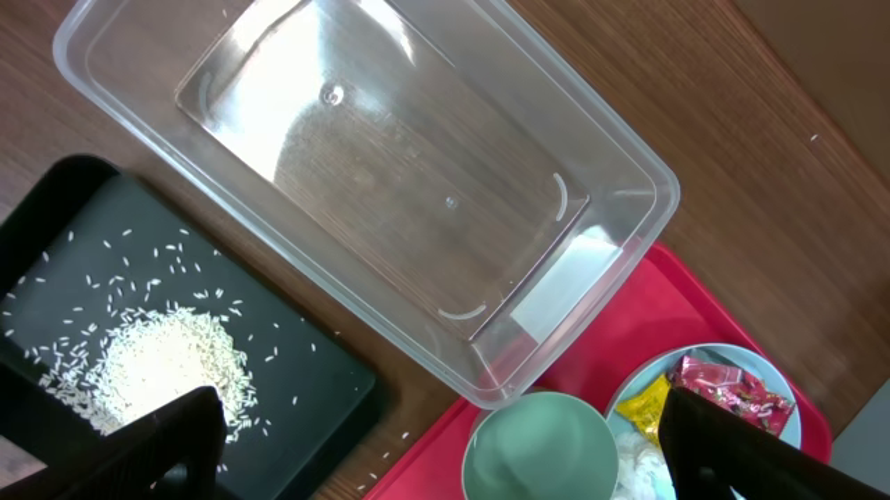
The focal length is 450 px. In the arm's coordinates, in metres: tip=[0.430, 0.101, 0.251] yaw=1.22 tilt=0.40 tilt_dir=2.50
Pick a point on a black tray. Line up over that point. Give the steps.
Black tray: pixel (88, 202)
Where the gripper would land: (403, 269)
Gap right in the image ≈ -0.229 m
Gap up in the image ≈ 0.049 m
Image right, in the arm's axes = (cos(yaw), sin(yaw)) = (cos(1.22), sin(1.22)) = (0.344, 0.939)
Image up, in the arm's axes = (-sin(yaw), cos(yaw)) = (-0.939, 0.344)
Move = gap right * image right + gap up * image up = -0.229 * (0.344, 0.939) + 0.049 * (-0.939, 0.344) = (-0.125, -0.198) m
New position = tip + move = (0.430, 0.101) + (-0.125, -0.198) = (0.305, -0.097) m
Length of the move = sqrt((-0.125)^2 + (-0.198)^2) = 0.234 m
Lined up before the move (within 0.02 m)? 0.234 >= 0.02, so no
